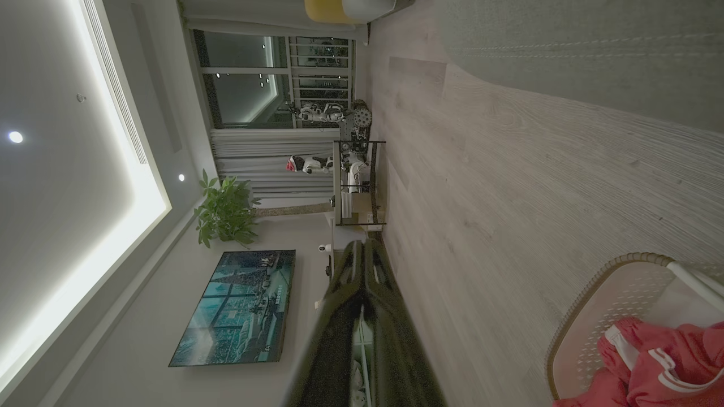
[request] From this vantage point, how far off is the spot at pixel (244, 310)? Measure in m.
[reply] Approximately 2.271 m
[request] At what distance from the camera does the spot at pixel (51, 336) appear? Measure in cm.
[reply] Approximately 187.8 cm
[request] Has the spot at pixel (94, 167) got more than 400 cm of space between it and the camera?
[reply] No
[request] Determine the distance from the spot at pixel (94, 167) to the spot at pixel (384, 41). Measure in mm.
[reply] Approximately 2825 mm
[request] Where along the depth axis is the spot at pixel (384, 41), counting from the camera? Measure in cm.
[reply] Approximately 224.7 cm
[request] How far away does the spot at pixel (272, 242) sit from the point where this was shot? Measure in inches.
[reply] Approximately 118.2 in
